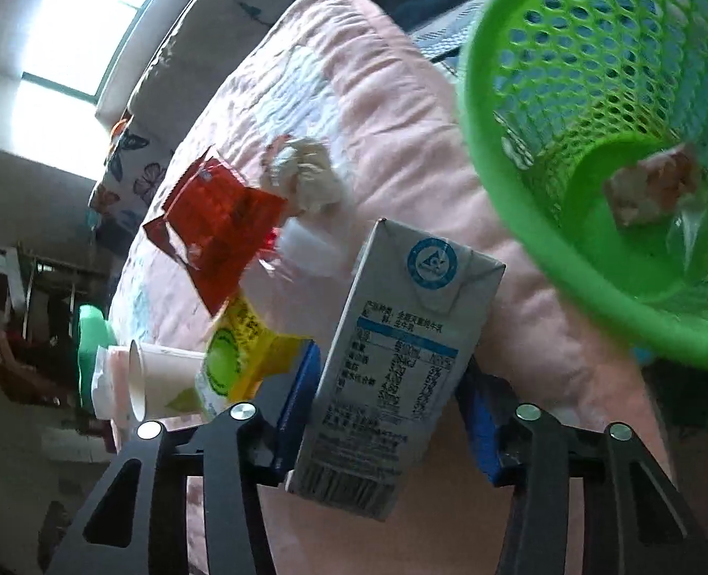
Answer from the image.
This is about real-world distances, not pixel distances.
What distance separates the spot at (387,264) from the spot at (355,214)? Answer: 115 millimeters
How far away does the spot at (387,264) sit from the point where this was shot? Answer: 90 millimeters
How far is the spot at (234,88) from me, looking through this camera? Answer: 382 millimeters
Compare the depth of the spot at (422,391) and the spot at (301,265); which is closer to the camera? Answer: the spot at (422,391)
